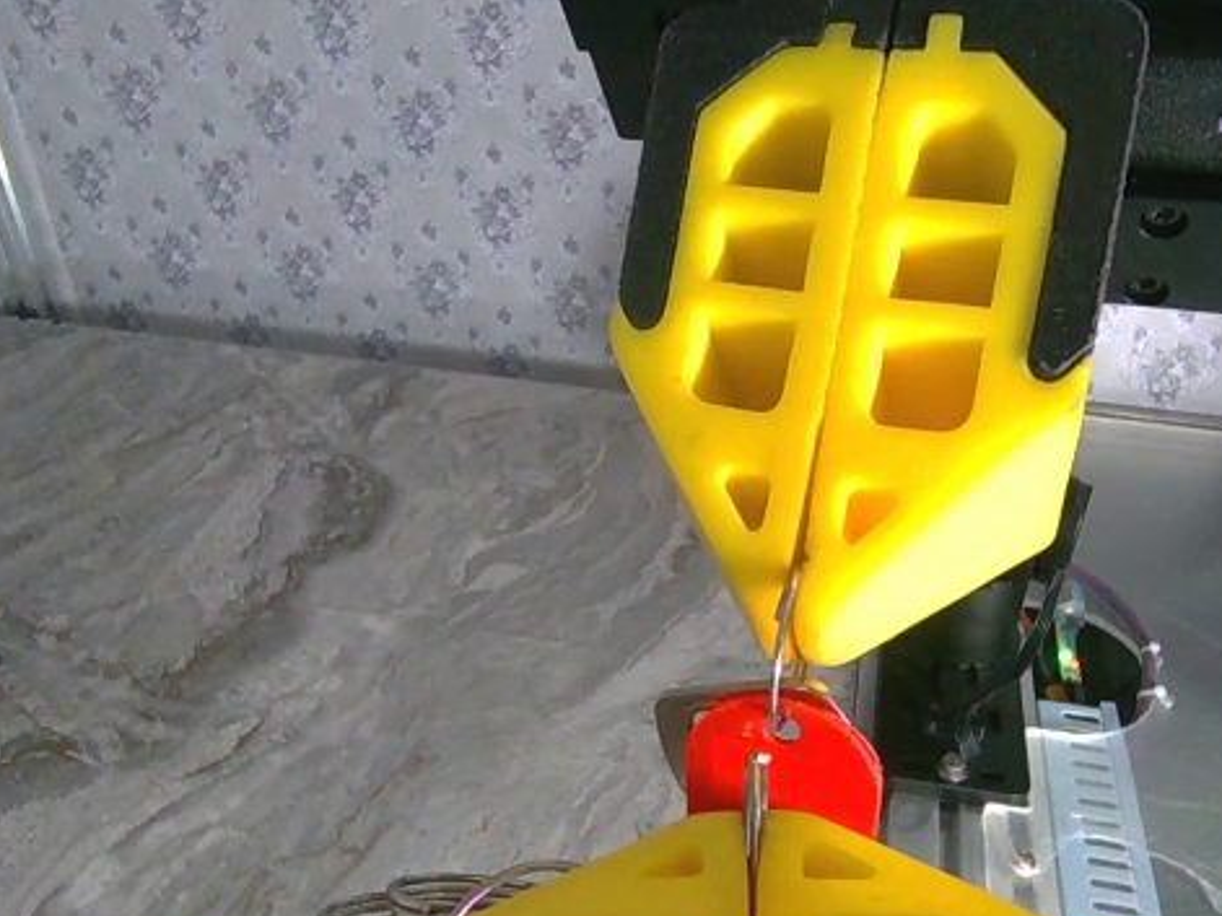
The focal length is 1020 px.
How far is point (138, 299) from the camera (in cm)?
87.8
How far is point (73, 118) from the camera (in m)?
0.80
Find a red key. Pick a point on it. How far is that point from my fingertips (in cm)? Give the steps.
Where the fingertips would meet: at (748, 878), depth: about 9.3 cm
Red key: at (828, 771), depth: about 9.9 cm
Ahead = object depth - fingertip depth = 9.9 - 9.3 = 0.6 cm
Right of the fingertips: about 0.8 cm
Down from the fingertips: about -0.8 cm
Distance = sqrt(ahead^2 + right^2 + down^2) = sqrt(0.6^2 + 0.8^2 + (-0.8)^2) = 1.3 cm
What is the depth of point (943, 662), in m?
0.49
